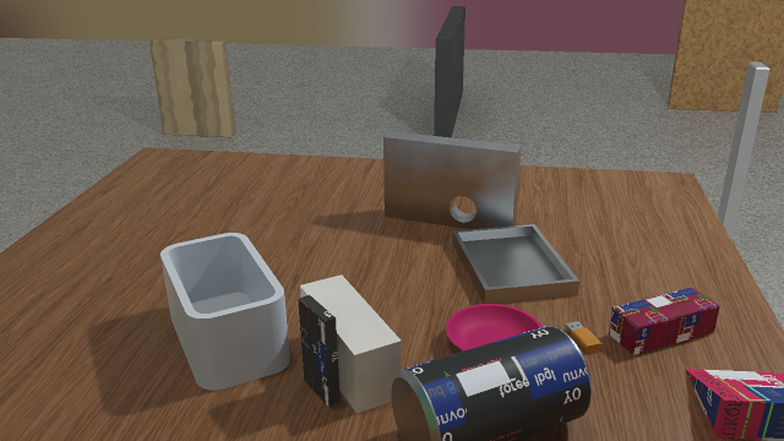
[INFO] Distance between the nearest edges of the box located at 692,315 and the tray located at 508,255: 62 mm
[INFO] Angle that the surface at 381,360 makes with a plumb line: 0°
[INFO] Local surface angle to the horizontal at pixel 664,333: 90°
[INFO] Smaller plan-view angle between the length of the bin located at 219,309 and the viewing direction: 26°
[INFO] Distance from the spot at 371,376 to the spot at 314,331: 52 mm
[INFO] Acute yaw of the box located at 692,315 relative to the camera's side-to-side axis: 22°
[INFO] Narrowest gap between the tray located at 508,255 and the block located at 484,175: 7 mm
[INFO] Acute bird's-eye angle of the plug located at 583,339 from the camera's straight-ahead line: 17°
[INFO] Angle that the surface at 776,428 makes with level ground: 90°
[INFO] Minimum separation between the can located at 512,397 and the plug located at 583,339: 62 mm
